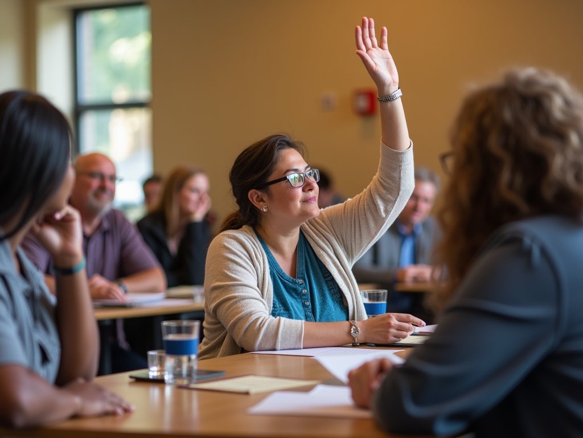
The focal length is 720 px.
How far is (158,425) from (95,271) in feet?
9.09

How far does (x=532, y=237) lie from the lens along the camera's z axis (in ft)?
3.50

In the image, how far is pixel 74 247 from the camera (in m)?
1.45

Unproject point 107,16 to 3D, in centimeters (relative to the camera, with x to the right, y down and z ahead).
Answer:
(-198, -217, 780)

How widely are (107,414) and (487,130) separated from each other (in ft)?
2.68

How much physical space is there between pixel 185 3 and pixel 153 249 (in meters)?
3.27

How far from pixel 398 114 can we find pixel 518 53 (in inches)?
156

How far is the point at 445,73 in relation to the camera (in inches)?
237

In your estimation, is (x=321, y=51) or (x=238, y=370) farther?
(x=321, y=51)

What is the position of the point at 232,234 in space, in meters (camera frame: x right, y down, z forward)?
(-0.18, 0.05, 2.22)

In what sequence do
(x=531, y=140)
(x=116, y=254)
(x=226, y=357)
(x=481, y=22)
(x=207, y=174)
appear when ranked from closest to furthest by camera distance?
(x=531, y=140) → (x=226, y=357) → (x=116, y=254) → (x=481, y=22) → (x=207, y=174)

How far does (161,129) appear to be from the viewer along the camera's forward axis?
724 centimetres

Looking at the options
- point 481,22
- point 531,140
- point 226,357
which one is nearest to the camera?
point 531,140

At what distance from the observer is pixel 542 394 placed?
1114mm

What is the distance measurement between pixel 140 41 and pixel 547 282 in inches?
282

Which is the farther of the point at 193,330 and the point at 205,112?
the point at 205,112

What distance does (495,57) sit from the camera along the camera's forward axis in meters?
5.88

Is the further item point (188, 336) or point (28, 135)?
point (188, 336)

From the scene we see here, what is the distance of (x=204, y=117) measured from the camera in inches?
277

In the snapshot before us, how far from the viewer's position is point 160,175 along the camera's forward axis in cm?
714

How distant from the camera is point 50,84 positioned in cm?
790

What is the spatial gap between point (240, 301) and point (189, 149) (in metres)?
5.22

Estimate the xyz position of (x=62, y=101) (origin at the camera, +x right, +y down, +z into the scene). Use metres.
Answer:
(-2.54, -1.30, 8.05)
